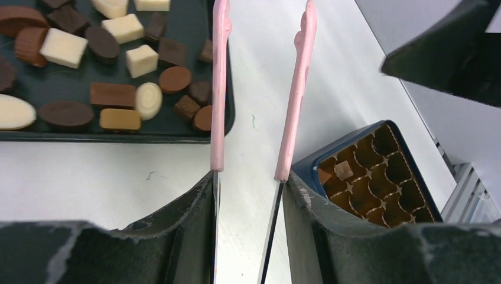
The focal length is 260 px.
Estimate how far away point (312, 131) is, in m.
0.361
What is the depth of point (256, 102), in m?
0.326
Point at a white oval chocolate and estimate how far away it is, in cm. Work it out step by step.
Position in the image: (18, 112)
Edge pixels: (18, 98), (18, 129)
Size in pixels = 129 − 98 = 31 px
Actual size ≈ 2.5 cm
Depth = focal length × actual size ÷ size in pixels = 260 × 2.5 ÷ 31 = 21.0 cm
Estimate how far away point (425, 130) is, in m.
0.513
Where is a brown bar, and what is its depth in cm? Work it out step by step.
Position in the image: (113, 96)
Edge pixels: (112, 108), (114, 84)
Size in pixels = √((114 − 112)² + (108 − 84)²) = 24 px
Actual size ≈ 2.3 cm
Depth = focal length × actual size ÷ size in pixels = 260 × 2.3 ÷ 24 = 24.9 cm
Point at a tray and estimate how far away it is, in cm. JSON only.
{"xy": [56, 82], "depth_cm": 22.4}
